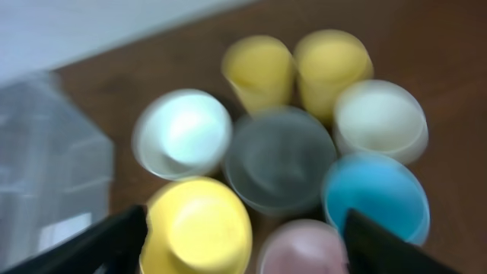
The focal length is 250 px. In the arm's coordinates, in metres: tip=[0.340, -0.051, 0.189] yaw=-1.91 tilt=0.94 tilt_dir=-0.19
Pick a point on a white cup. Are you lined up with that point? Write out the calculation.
White cup: at (381, 126)
Going straight down, the gripper lands at: (271, 249)
Error right in the image ≈ 0.127 m
Error up in the image ≈ 0.129 m
Image right, in the arm's axes = (cos(yaw), sin(yaw)) = (cos(-1.91), sin(-1.91)) = (-0.333, -0.943)
Image up, in the arm's axes = (-sin(yaw), cos(yaw)) = (0.943, -0.333)
Move = error right * image right + error up * image up = 0.127 * (-0.333, -0.943) + 0.129 * (0.943, -0.333) = (0.079, -0.163) m
Target = tip + move = (0.340, -0.051) + (0.079, -0.163) = (0.419, -0.214) m
Length of the move = sqrt(0.079^2 + (-0.163)^2) = 0.181 m
Lined up (within 0.02 m)? 0.181 >= 0.02, so no
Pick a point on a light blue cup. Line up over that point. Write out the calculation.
Light blue cup: at (373, 186)
Going straight down, the gripper lands at: (271, 249)
Error right in the image ≈ 0.103 m
Error up in the image ≈ 0.061 m
Image right, in the arm's axes = (cos(yaw), sin(yaw)) = (cos(-1.91), sin(-1.91)) = (-0.333, -0.943)
Image up, in the arm's axes = (-sin(yaw), cos(yaw)) = (0.943, -0.333)
Move = error right * image right + error up * image up = 0.103 * (-0.333, -0.943) + 0.061 * (0.943, -0.333) = (0.023, -0.117) m
Target = tip + move = (0.340, -0.051) + (0.023, -0.117) = (0.363, -0.168) m
Length of the move = sqrt(0.023^2 + (-0.117)^2) = 0.119 m
Already lined up (within 0.02 m)? 0.119 >= 0.02, so no
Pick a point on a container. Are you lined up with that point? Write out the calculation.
Container: at (41, 183)
Going straight down, the gripper lands at: (271, 249)
Error right in the image ≈ -0.338 m
Error up in the image ≈ 0.095 m
Image right, in the arm's axes = (cos(yaw), sin(yaw)) = (cos(-1.91), sin(-1.91)) = (-0.333, -0.943)
Image up, in the arm's axes = (-sin(yaw), cos(yaw)) = (0.943, -0.333)
Move = error right * image right + error up * image up = -0.338 * (-0.333, -0.943) + 0.095 * (0.943, -0.333) = (0.202, 0.287) m
Target = tip + move = (0.340, -0.051) + (0.202, 0.287) = (0.542, 0.236) m
Length of the move = sqrt(0.202^2 + 0.287^2) = 0.351 m
Lined up (within 0.02 m)? 0.351 >= 0.02, so no
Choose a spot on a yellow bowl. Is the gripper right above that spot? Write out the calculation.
Yellow bowl: at (198, 240)
Going straight down, the gripper lands at: (271, 249)
Error right in the image ≈ -0.089 m
Error up in the image ≈ 0.015 m
Image right, in the arm's axes = (cos(yaw), sin(yaw)) = (cos(-1.91), sin(-1.91)) = (-0.333, -0.943)
Image up, in the arm's axes = (-sin(yaw), cos(yaw)) = (0.943, -0.333)
Move = error right * image right + error up * image up = -0.089 * (-0.333, -0.943) + 0.015 * (0.943, -0.333) = (0.044, 0.079) m
Target = tip + move = (0.340, -0.051) + (0.044, 0.079) = (0.384, 0.028) m
Length of the move = sqrt(0.044^2 + 0.079^2) = 0.090 m
Lined up (within 0.02 m)? 0.090 >= 0.02, so no
